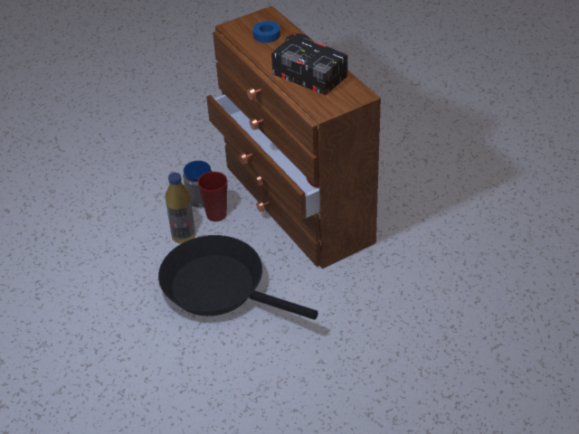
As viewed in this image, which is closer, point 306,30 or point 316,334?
point 316,334

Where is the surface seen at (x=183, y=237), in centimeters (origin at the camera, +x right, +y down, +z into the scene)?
(-25.6, 4.9, 237.8)

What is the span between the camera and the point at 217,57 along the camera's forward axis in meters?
2.334

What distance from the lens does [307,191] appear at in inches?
88.49

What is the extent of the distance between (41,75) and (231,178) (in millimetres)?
766

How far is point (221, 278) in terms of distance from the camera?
2.299 metres

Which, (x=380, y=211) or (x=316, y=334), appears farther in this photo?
(x=380, y=211)

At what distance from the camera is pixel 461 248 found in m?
2.346

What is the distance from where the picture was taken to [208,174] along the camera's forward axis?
7.910 ft

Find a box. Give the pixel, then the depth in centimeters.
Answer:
[309, 64], 207.2 centimeters

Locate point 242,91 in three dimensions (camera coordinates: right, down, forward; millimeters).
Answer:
(-108, -290, 2280)

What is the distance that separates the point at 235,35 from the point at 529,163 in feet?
2.786

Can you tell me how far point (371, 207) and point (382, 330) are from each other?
0.292 metres

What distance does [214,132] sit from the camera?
2705 millimetres

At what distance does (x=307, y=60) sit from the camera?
6.839 ft

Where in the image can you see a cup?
(213, 194)

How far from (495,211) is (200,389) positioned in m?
0.870

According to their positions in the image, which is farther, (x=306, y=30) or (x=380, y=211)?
(x=306, y=30)

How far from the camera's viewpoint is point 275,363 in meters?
2.117
